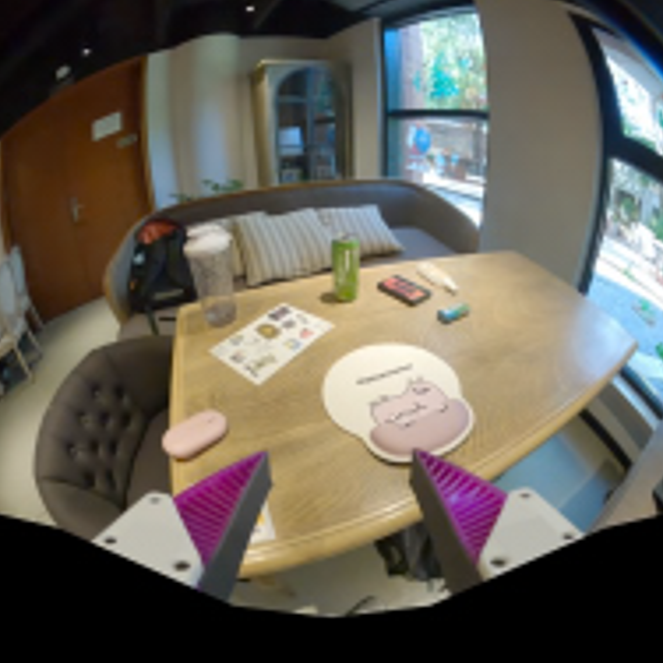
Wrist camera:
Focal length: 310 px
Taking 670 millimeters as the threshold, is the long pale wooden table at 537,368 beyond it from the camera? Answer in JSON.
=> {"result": false}
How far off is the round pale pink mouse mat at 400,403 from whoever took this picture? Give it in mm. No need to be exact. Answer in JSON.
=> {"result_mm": 456}
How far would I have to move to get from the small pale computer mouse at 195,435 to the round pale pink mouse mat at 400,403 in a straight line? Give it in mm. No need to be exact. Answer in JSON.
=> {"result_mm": 310}
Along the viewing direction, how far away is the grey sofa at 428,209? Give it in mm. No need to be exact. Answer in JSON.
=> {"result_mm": 1658}
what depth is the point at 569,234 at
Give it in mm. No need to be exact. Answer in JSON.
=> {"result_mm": 1087}
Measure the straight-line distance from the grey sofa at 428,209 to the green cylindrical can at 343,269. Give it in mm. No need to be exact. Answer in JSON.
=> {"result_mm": 1275}
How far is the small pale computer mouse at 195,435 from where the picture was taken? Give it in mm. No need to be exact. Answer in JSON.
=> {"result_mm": 397}
